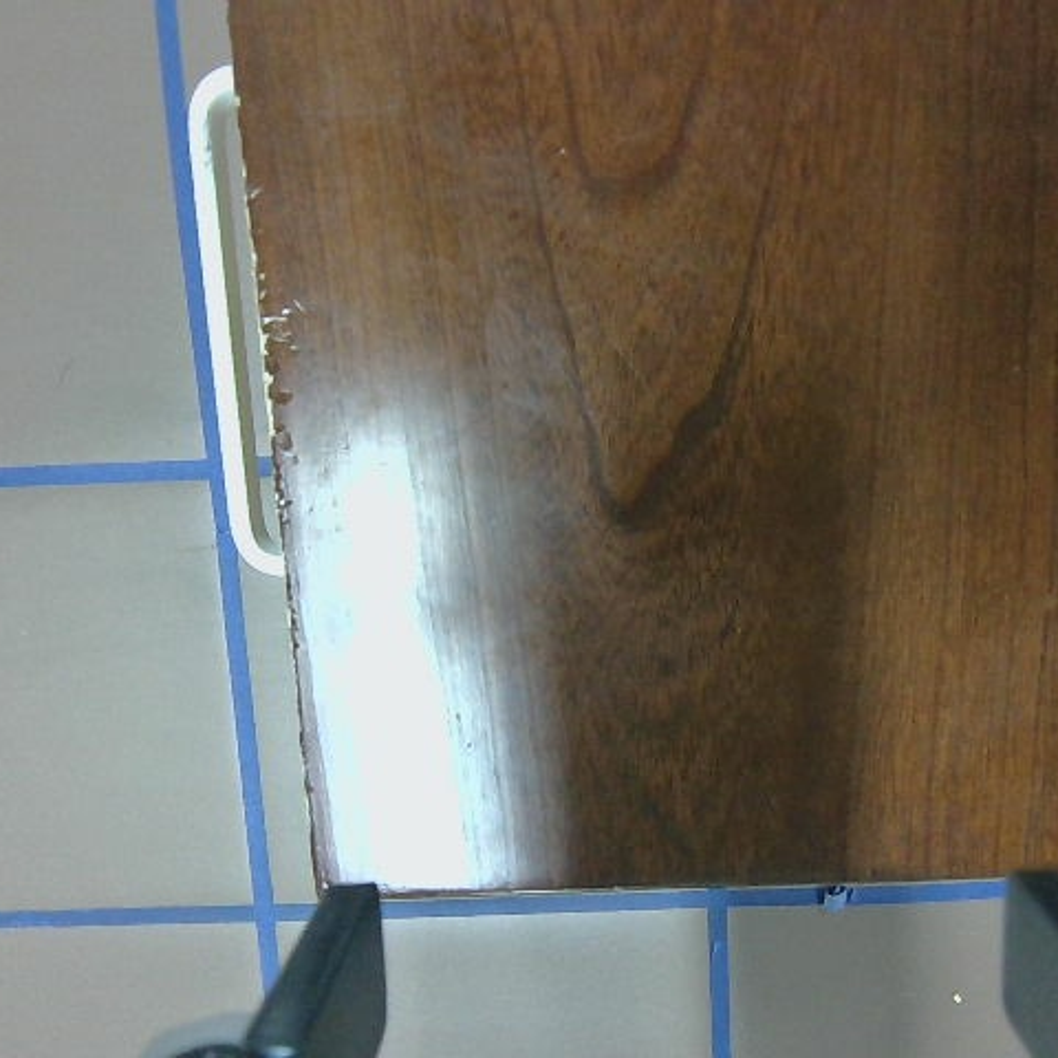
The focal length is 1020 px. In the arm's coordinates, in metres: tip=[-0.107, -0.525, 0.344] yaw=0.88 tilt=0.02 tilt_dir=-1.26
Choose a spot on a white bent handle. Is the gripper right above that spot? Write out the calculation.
White bent handle: at (214, 93)
Spot straight below the gripper: (656, 666)
Error right in the picture ≈ -0.137 m
Error up in the picture ≈ 0.179 m
Picture right, in the arm's axes = (cos(yaw), sin(yaw)) = (cos(0.88), sin(0.88)) = (0.637, 0.771)
Picture up, in the arm's axes = (-sin(yaw), cos(yaw)) = (-0.771, 0.637)
Move = error right × picture right + error up × picture up = -0.137 × (0.637, 0.771) + 0.179 × (-0.771, 0.637) = (-0.225, 0.008) m
New position = tip + move = (-0.107, -0.525) + (-0.225, 0.008) = (-0.332, -0.517) m
Distance to move = √((-0.225)² + 0.008²) = 0.225 m
Lined up (within 0.02 m)? 0.225 ≥ 0.02, so no
